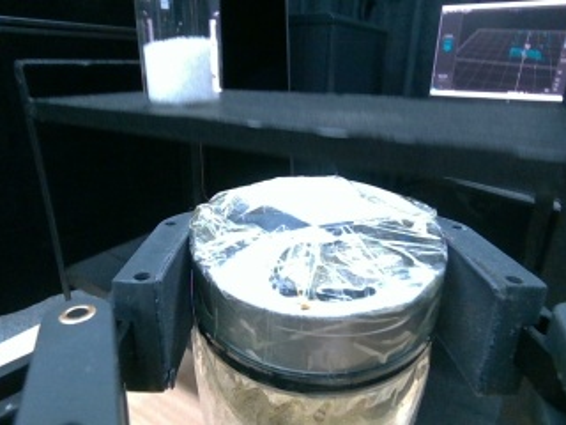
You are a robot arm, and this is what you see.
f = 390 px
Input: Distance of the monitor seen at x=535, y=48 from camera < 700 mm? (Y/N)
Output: N
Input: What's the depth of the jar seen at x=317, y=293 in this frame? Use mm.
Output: Approx. 74 mm
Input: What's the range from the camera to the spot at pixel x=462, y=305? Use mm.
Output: Approx. 85 mm
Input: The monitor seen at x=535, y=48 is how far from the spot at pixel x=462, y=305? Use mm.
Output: Approx. 1985 mm
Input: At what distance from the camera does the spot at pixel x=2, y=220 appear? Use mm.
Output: Approx. 1052 mm
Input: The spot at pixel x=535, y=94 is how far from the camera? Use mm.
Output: Approx. 1673 mm
